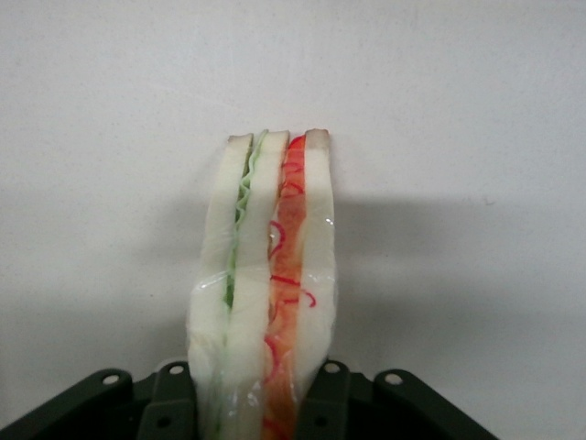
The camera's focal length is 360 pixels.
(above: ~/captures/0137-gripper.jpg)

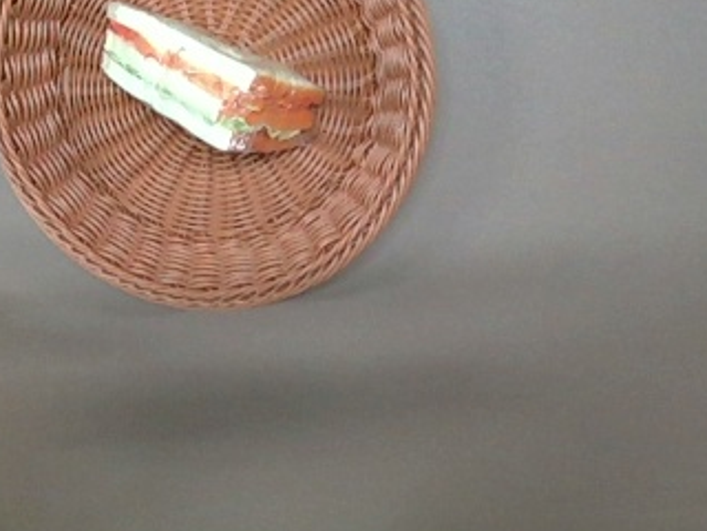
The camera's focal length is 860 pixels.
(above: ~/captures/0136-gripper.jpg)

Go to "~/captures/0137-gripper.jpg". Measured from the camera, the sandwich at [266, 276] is 119 millimetres away.
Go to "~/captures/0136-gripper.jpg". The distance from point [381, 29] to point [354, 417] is 289 millimetres.
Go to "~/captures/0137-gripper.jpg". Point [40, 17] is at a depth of 159 millimetres.
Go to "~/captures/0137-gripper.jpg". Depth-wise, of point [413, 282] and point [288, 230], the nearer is point [288, 230].
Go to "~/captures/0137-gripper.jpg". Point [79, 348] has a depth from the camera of 193 millimetres.
